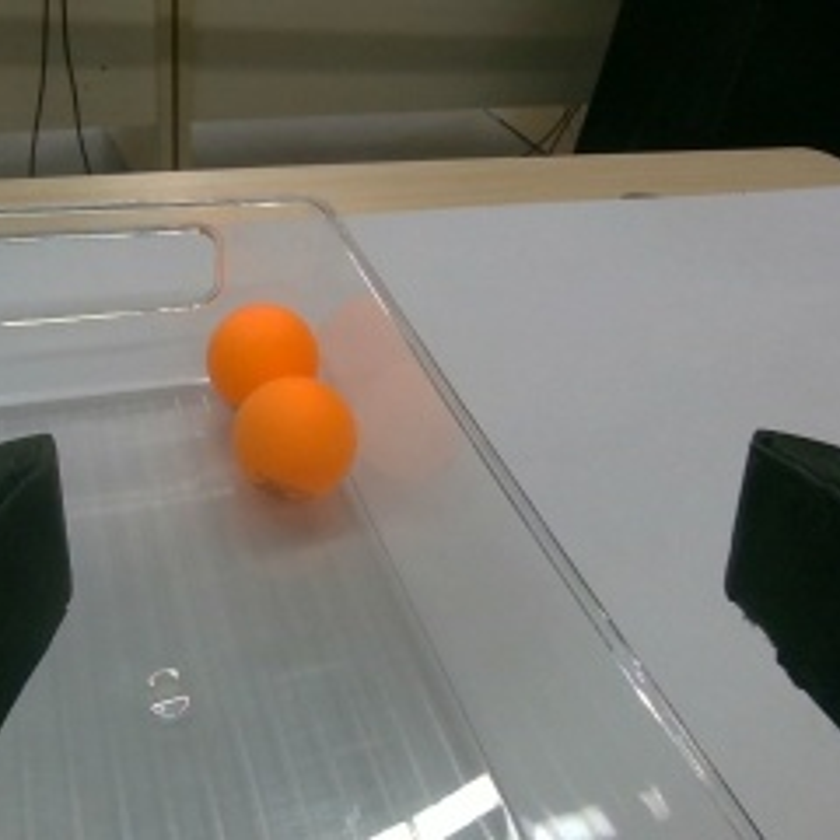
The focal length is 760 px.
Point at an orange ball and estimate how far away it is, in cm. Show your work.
Location: (264, 341)
Endpoints: (209, 368), (307, 329)
Apparent size = √((307 - 209)² + (368 - 329)²) = 105 px
Physical size ≈ 3.6 cm
Depth = focal length · physical size / apparent size = 760 · 3.6 / 105 = 26.1 cm
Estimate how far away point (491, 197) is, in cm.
48.7
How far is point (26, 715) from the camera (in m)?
0.196
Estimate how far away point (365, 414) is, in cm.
28.7
